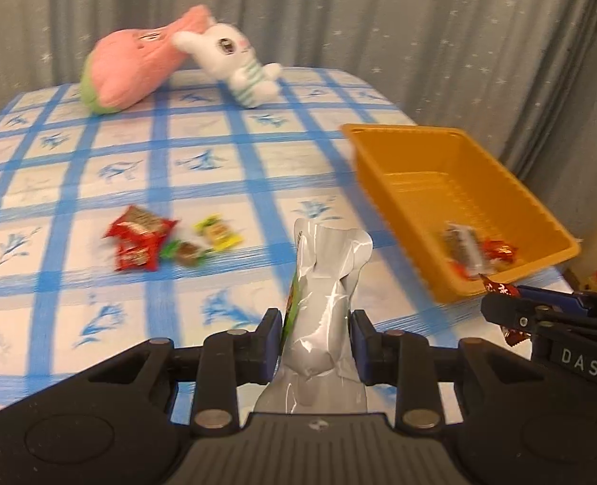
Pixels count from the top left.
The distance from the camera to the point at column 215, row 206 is 38.6 centimeters.
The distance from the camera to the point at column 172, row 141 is 46.5 centimeters.
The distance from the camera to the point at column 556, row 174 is 104.0 centimeters.
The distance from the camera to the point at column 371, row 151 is 45.3 centimeters.
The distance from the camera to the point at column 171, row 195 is 38.8 centimeters.
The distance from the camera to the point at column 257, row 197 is 40.6 centimeters.
